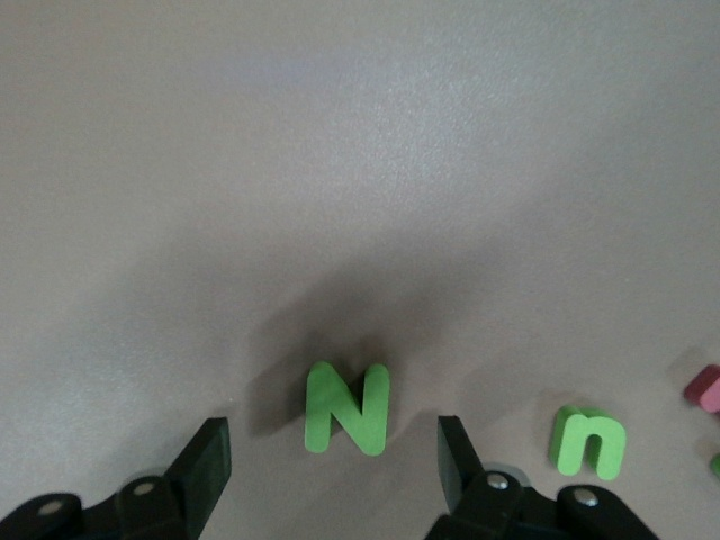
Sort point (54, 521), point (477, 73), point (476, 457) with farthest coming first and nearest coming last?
point (477, 73) → point (476, 457) → point (54, 521)

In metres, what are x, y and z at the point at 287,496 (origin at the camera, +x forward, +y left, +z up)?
(0.166, 0.029, -0.087)

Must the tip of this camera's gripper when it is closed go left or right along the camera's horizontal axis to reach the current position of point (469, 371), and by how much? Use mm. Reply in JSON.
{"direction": "right", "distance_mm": 50}

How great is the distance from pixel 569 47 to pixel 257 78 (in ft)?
0.354

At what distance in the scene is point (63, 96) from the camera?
149 millimetres

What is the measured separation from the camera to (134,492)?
0.106 m

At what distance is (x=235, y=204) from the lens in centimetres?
15.4

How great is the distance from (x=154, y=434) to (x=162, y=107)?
0.393ft

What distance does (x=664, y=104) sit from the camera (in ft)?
0.493

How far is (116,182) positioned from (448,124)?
0.388 ft

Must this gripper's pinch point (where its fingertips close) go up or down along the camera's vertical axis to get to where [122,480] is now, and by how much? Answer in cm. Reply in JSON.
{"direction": "down", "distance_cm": 2.1}

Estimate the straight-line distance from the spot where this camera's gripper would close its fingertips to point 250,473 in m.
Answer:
0.036

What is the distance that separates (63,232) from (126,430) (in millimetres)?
77

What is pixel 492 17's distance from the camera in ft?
0.481

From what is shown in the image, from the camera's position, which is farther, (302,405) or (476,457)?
(302,405)

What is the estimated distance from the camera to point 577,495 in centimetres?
10.1

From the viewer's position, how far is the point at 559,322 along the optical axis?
0.522ft

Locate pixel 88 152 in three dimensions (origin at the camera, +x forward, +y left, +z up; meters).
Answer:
(0.151, 0.096, 0.042)

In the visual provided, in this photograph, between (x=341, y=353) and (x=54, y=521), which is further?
(x=341, y=353)

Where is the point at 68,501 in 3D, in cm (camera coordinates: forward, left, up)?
(10.3, 7.0, -5.5)

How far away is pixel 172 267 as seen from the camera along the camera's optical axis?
0.512 feet

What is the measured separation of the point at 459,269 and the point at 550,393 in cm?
5.9

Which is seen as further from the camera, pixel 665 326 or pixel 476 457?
pixel 665 326

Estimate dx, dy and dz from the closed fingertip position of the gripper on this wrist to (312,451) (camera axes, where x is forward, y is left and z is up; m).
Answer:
(0.001, 0.008, -0.008)

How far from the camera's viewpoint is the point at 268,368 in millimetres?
161

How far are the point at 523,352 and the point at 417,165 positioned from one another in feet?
0.258

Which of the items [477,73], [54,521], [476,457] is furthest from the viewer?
[477,73]
